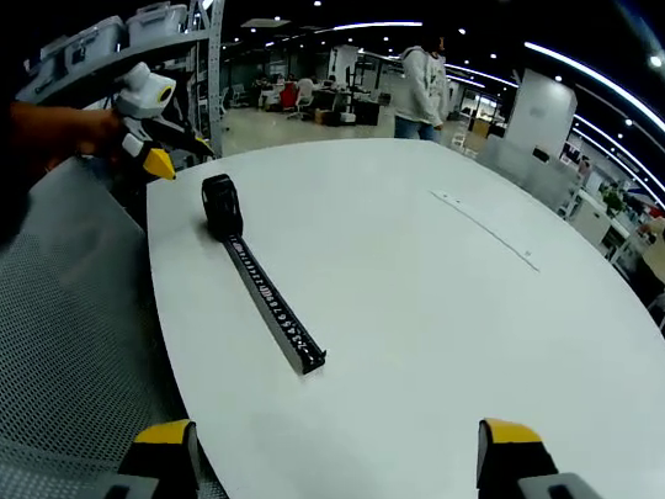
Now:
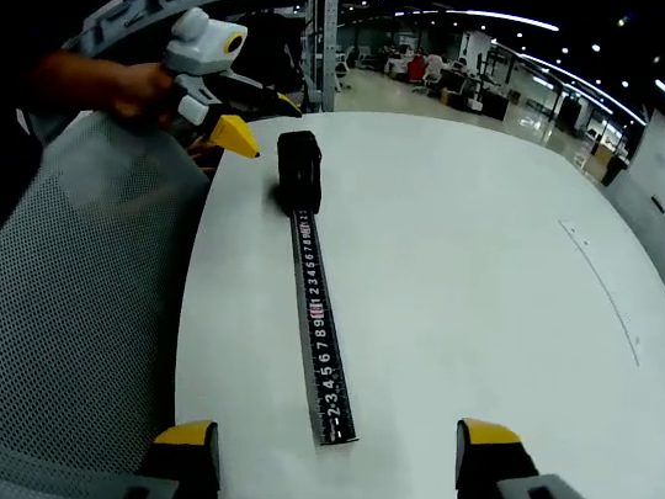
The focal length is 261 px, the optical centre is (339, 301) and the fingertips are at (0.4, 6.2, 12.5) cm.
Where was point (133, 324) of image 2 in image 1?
[114, 344]
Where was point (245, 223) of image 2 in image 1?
[188, 251]
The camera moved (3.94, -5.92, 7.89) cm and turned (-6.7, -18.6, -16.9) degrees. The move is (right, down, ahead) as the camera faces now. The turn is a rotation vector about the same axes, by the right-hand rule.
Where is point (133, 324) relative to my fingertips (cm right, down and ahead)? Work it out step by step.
In image 1: (114, 344)
Lens distortion: large, but it has little effect on this depth
Without the rotation = (114, 344) rotated by (6.7, 18.6, 16.9) degrees = (234, 265)
Disparity in x = 234 - 133 = 101 px
Pixels from centre = 234 - 339 = -105 px
Depth = (focal length · move right - pixels from centre · move ahead) / disparity = (261 · 3.94 - (-105) · 7.89) / 101 = (1028.34 - (-828.45)) / 101 = 1856.79 / 101 = 18.4 cm
Right of the camera ≈ -18.9 cm
Down from the camera ≈ 2.1 cm
From the fingertips = (right, down, depth) - fingertips = (-18.9, 2.1, 18.4) - (0.4, 6.2, 12.5) = (-19.3, -4.1, 5.9) cm
Would the fingertips close on that exact spot? no
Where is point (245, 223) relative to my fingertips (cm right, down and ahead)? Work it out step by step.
In image 1: (188, 251)
Lens distortion: too large to triangulate
Depth by eye ≈ 27.6 cm
Right of the camera ≈ -10.7 cm
Down from the camera ≈ -9.0 cm
From the fingertips = (right, down, depth) - fingertips = (-10.7, -9.0, 27.6) - (0.4, 6.2, 12.5) = (-11.1, -15.2, 15.1) cm
Would the fingertips close on that exact spot? no
